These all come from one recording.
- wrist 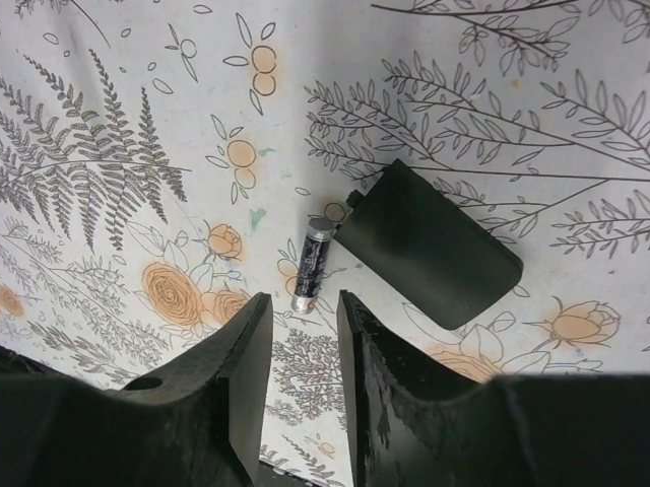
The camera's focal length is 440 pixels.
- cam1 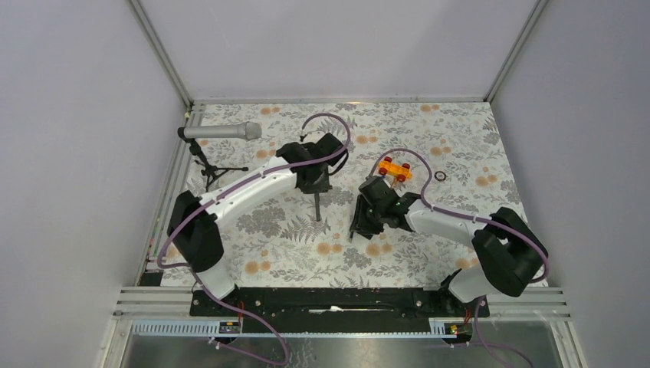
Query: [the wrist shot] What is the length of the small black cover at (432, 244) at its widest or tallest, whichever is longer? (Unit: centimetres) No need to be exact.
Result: Approx. 6 centimetres
